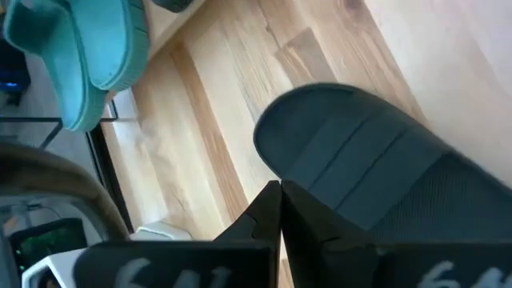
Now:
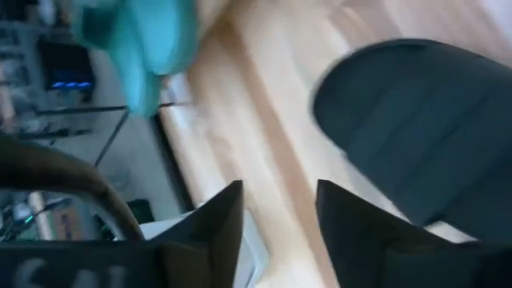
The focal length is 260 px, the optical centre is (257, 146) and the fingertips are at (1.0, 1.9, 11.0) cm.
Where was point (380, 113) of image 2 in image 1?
[313, 148]
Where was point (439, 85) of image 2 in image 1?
[361, 128]
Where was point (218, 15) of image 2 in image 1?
[168, 39]
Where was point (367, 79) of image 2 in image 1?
[304, 115]
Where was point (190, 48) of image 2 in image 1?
[139, 67]
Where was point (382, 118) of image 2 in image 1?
[315, 152]
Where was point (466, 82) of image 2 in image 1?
[381, 128]
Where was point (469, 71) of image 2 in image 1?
[383, 119]
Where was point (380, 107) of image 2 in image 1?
[314, 142]
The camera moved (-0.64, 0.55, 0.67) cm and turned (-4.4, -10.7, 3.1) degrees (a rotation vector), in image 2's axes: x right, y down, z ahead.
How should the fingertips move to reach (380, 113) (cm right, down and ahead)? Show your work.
Same point in image 1: (313, 148)
Lens distortion: small
With the camera's turn undone = (313, 148) rotated by (4.4, 10.7, -3.1) degrees = (366, 123)
Shift in x = 366 − 380 = -14 px
Pixels from centre = 366 − 257 = 109 px
Depth = (focal length × move right − pixels from centre × move ahead) / shift = (260 × (-0.64) − 109 × 0.67) / (-14) = (-166.4 − 73.03) / (-14) = -239.43 / (-14) = 17.1 cm
Right of the camera = (x − centre x) × depth / focal length = (380 − 257) × 17.1 / 260 = 8.1 cm
Down from the camera = (y − centre y) × depth / focal length = (113 − 146) × 17.1 / 260 = -2.2 cm
Offset = (right, down, depth) − fingertips = (8.1, -2.2, 17.1) − (1.0, 1.9, 11.0) = (7.1, -4.1, 6.1) cm
If I closed now, would that point be between the fingertips? no
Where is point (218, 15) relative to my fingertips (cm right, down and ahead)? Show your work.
Same point in image 1: (168, 39)
Lens distortion: small
With the camera's turn undone = (168, 39) rotated by (4.4, 10.7, -3.1) degrees = (211, 24)
Shift in y = 24 − 15 = 9 px, too small to triangulate
Estimated depth ≈ 26.5 cm
Right of the camera ≈ -4.1 cm
Down from the camera ≈ -13.5 cm
Offset = (right, down, depth) − fingertips = (-4.1, -13.5, 26.5) − (1.0, 1.9, 11.0) = (-5.1, -15.4, 15.5) cm
If I closed now, would that point be between the fingertips? no
